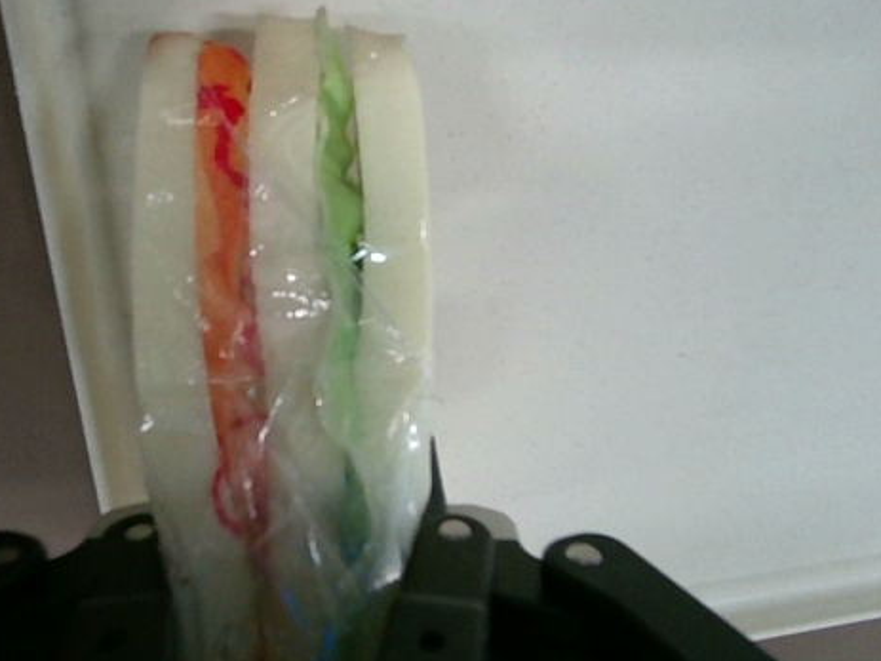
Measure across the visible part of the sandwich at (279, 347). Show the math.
Real size ≈ 4.5 cm
Edge pixels: (134, 353), (431, 342)
Apparent size = √((431 − 134)² + (353 − 342)²) = 297 px
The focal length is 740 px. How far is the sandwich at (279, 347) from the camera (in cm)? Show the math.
Depth = focal length × real size / apparent size = 740 × 4.5 / 297 = 11.2 cm
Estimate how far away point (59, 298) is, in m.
0.17
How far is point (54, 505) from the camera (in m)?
0.20
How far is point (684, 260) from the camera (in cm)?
19.9
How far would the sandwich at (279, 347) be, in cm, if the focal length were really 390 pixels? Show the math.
Depth = focal length × real size / apparent size = 390 × 4.5 / 297 = 5.9 cm
